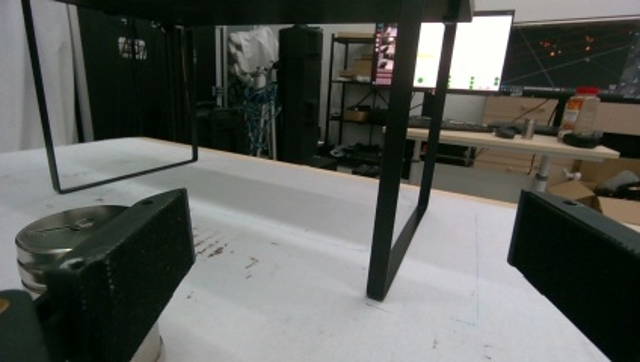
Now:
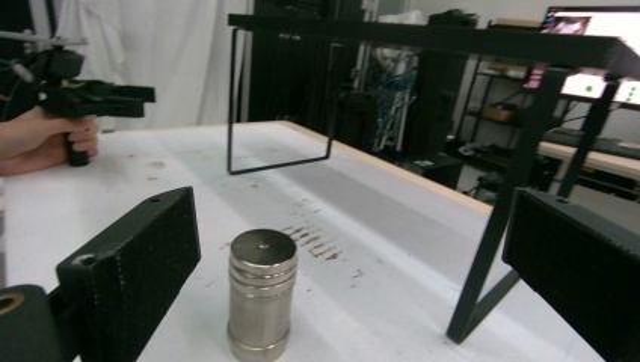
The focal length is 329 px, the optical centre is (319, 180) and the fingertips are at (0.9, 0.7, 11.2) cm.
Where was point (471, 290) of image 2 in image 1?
[381, 247]
